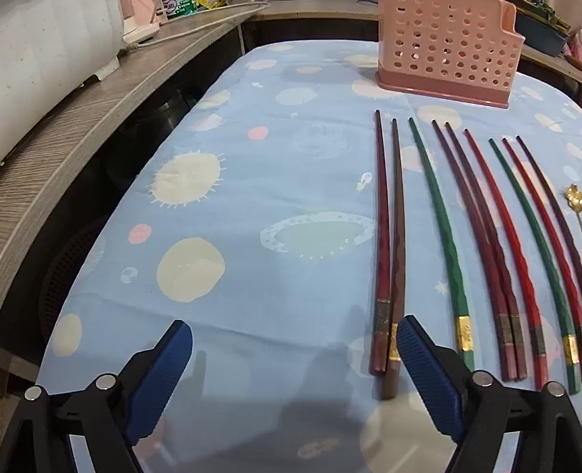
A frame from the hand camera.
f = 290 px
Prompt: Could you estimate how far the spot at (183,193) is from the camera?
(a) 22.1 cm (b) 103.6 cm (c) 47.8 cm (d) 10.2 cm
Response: (a) 22.1 cm

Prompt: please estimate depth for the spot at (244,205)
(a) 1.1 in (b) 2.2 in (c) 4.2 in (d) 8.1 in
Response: (d) 8.1 in

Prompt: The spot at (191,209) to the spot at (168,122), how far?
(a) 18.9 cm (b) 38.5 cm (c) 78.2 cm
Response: (b) 38.5 cm

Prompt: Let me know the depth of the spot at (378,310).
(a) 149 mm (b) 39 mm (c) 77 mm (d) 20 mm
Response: (a) 149 mm

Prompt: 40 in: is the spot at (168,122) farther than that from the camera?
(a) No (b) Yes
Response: (a) No

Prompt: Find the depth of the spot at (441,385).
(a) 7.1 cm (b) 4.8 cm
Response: (a) 7.1 cm

